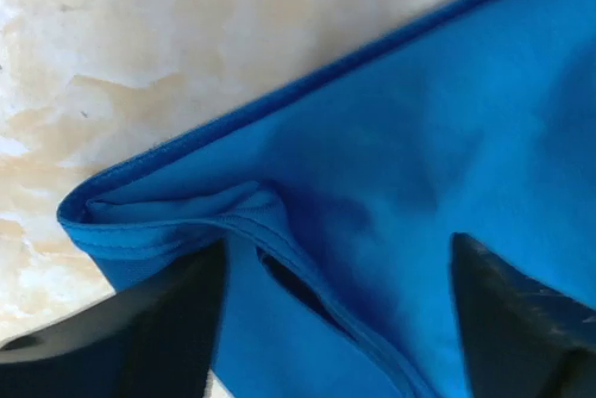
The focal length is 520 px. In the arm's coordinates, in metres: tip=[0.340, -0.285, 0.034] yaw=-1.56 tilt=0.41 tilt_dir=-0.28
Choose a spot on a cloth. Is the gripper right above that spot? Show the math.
Cloth: at (487, 129)
Where the gripper would land: (334, 227)
Offset right in the picture ≈ 0.043 m
Offset up in the picture ≈ 0.032 m
Picture right, in the arm's axes = (cos(yaw), sin(yaw)) = (cos(-1.56), sin(-1.56)) = (0.011, -1.000)
Picture up, in the arm's axes = (-sin(yaw), cos(yaw)) = (1.000, 0.011)
Move = offset right × picture right + offset up × picture up = 0.043 × (0.011, -1.000) + 0.032 × (1.000, 0.011) = (0.032, -0.043) m
Target = tip + move = (0.340, -0.285) + (0.032, -0.043) = (0.372, -0.328) m
Distance to move = √(0.032² + (-0.043)²) = 0.054 m
Lined up (within 0.02 m)? 0.054 ≥ 0.02, so no
